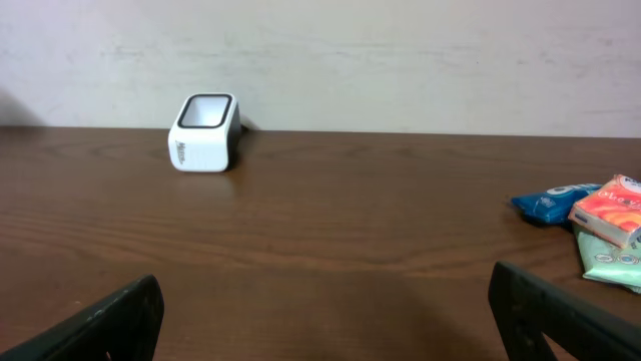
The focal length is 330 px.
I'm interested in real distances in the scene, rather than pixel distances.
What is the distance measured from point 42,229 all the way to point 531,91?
0.73 m

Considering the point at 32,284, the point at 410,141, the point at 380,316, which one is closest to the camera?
the point at 380,316

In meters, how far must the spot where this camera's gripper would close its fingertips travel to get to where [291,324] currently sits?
0.20

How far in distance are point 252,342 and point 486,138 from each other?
1.705ft

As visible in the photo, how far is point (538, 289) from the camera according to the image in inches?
2.91

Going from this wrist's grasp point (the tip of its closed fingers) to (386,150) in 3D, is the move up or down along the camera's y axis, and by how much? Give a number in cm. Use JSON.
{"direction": "up", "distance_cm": 8.2}

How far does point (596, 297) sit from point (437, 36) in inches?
15.73

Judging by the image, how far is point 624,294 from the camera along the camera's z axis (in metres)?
0.29

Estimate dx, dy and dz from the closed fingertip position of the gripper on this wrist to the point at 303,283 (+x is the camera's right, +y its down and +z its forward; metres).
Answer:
(-0.013, 0.063, 0.212)

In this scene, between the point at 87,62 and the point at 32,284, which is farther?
the point at 87,62

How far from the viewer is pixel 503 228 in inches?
14.62

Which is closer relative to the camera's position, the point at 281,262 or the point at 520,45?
the point at 281,262

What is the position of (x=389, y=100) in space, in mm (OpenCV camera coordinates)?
(125, -137, 568)

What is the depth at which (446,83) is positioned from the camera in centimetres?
54.3

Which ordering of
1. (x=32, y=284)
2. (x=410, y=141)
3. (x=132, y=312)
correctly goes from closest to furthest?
(x=132, y=312) → (x=32, y=284) → (x=410, y=141)

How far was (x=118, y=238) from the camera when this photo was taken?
363 millimetres

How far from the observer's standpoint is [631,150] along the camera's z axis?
0.54 m

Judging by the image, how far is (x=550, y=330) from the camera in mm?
69

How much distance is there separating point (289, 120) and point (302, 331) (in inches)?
16.34

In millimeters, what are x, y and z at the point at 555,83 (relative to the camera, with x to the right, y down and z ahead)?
(390, -156, 528)

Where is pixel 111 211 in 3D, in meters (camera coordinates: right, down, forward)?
(-0.261, 0.040, 0.408)

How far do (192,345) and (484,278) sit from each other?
26.6 centimetres

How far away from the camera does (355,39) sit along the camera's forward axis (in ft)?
1.71

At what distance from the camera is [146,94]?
0.61 metres

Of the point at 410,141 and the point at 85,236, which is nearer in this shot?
the point at 85,236

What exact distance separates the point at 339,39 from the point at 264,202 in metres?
0.29

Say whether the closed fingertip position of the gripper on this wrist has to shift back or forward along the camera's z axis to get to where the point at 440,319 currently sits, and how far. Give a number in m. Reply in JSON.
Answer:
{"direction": "forward", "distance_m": 0.177}
